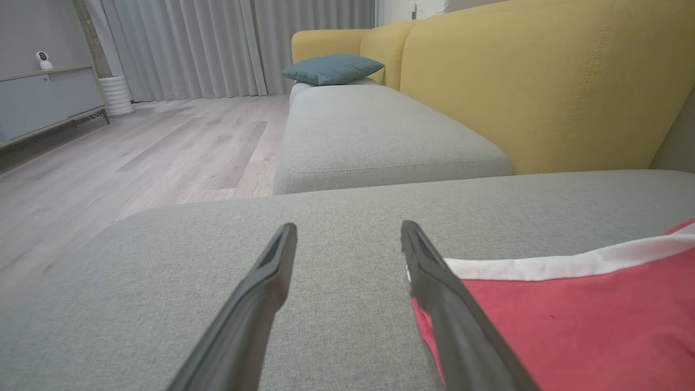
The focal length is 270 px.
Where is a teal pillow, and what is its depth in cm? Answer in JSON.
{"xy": [339, 68], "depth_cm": 151.9}
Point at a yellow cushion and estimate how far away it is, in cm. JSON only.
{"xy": [561, 75], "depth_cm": 52.0}
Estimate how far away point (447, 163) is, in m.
0.587
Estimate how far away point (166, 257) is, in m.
0.280
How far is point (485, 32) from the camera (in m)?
0.746
